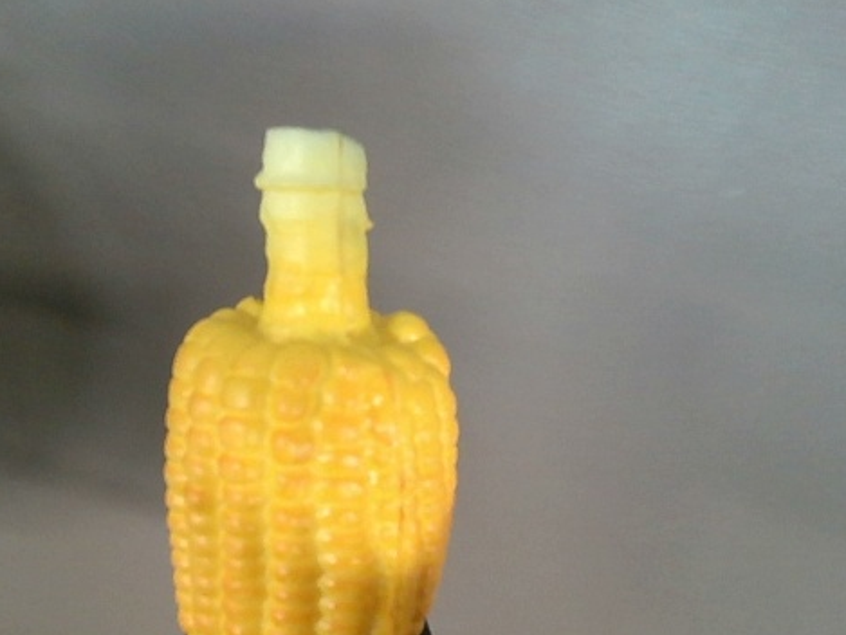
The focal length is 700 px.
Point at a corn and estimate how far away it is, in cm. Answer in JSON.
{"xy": [311, 444], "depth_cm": 10.5}
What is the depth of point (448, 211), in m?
0.297
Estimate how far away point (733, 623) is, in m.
0.371
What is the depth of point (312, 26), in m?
0.273
